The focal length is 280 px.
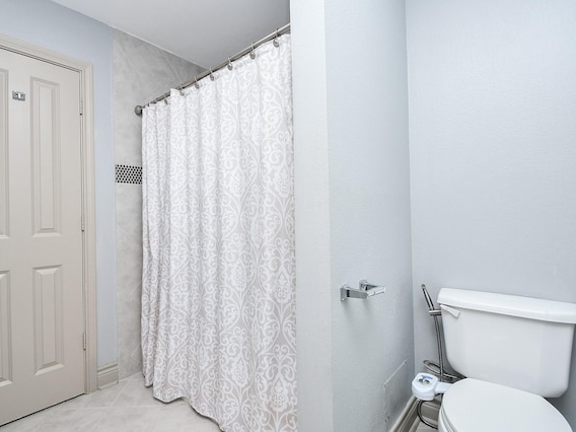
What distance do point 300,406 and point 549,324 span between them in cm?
101

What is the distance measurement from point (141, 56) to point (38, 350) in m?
2.07

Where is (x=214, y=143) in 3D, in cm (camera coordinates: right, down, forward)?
(-41, -41, 157)

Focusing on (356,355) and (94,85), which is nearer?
(356,355)

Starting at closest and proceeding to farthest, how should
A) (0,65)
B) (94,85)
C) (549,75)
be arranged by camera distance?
(549,75) < (0,65) < (94,85)

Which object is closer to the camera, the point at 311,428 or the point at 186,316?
the point at 311,428

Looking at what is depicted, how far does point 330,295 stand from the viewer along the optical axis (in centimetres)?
96

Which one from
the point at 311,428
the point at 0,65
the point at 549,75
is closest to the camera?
the point at 311,428

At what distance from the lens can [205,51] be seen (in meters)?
2.27

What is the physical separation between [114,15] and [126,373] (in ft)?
7.99

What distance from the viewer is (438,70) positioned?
1509 mm

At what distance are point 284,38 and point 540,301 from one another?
1571 millimetres

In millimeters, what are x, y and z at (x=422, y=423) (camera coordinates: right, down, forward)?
(704, 1093, 1511)

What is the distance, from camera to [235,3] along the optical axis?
176 cm

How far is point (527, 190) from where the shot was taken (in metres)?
1.29

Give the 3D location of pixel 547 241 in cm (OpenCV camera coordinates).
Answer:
(111, 11, 126)

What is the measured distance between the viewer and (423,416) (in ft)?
4.97

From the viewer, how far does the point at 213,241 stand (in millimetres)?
1551

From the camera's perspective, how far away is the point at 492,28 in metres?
1.37

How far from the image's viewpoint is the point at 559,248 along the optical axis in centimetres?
123

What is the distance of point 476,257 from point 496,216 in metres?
0.21

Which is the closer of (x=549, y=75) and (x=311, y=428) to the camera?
(x=311, y=428)

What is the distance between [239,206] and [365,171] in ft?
2.09
